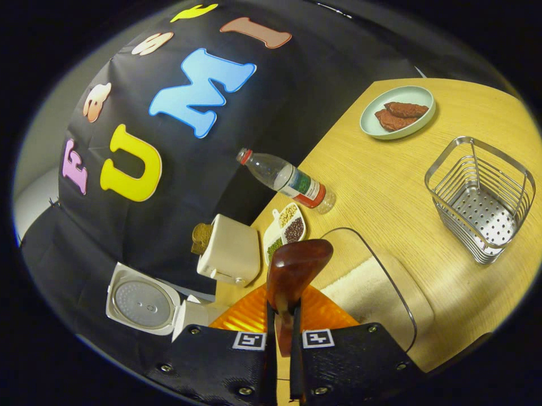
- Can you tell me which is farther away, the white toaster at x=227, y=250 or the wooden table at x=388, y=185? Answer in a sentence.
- Of the white toaster at x=227, y=250 and the wooden table at x=388, y=185, the camera is farther from the white toaster.
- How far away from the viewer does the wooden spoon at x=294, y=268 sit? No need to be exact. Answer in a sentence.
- From the lens, the wooden spoon at x=294, y=268 is about 0.08 meters away.
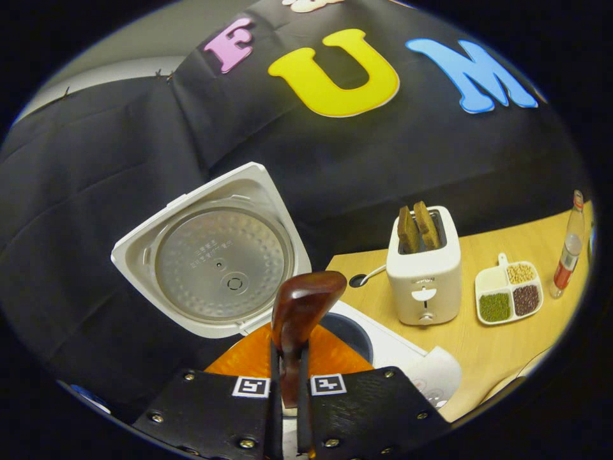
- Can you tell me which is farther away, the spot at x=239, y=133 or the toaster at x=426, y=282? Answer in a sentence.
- Of the spot at x=239, y=133 and the toaster at x=426, y=282, the camera is farther from the spot at x=239, y=133.
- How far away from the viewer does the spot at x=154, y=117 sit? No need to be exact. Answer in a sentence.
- From the lens, the spot at x=154, y=117 is about 0.60 meters away.
